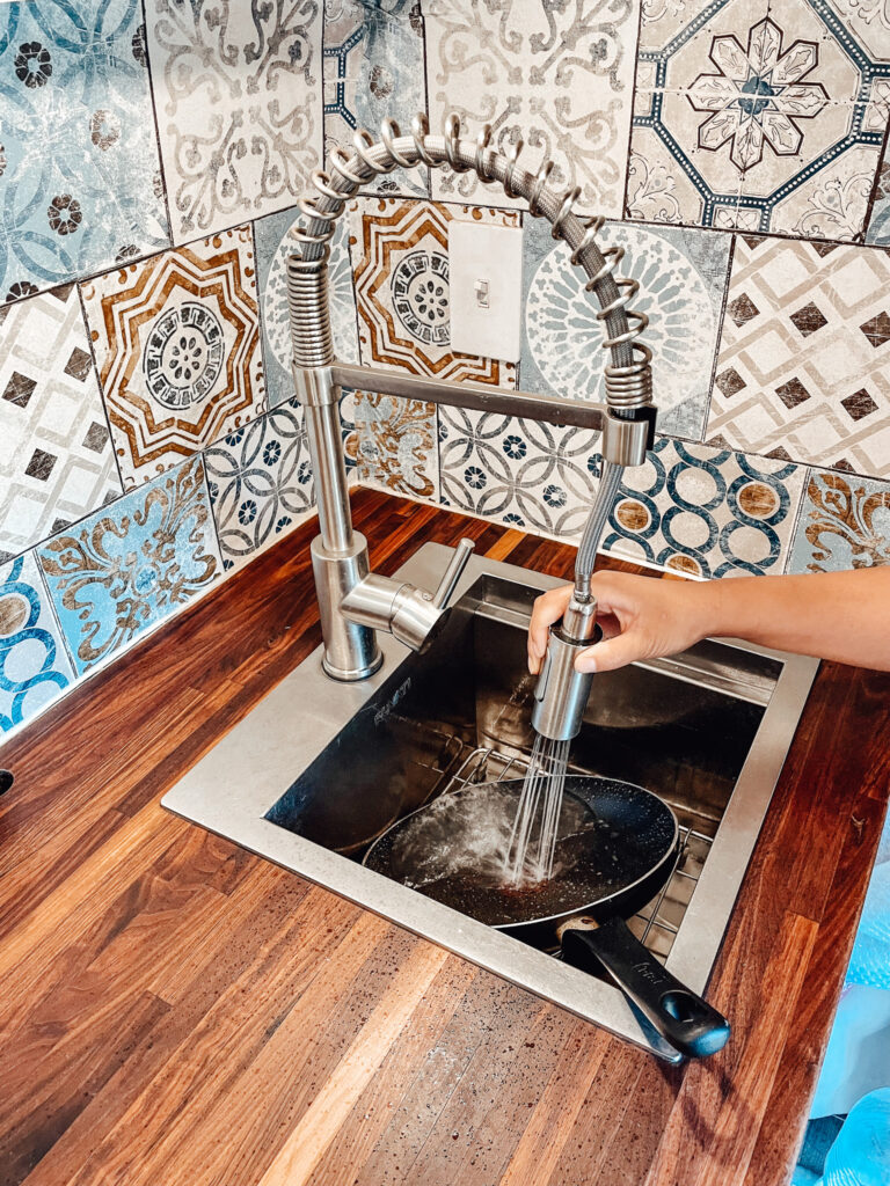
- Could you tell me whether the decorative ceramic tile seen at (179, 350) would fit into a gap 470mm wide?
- Yep.
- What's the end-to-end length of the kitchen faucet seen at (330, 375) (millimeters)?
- 409mm.
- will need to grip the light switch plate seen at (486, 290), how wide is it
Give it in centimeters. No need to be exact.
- 6cm.
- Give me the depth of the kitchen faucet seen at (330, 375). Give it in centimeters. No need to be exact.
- 87cm.
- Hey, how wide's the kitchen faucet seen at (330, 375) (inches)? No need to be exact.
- 9in.
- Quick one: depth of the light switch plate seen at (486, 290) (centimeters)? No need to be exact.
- 107cm.
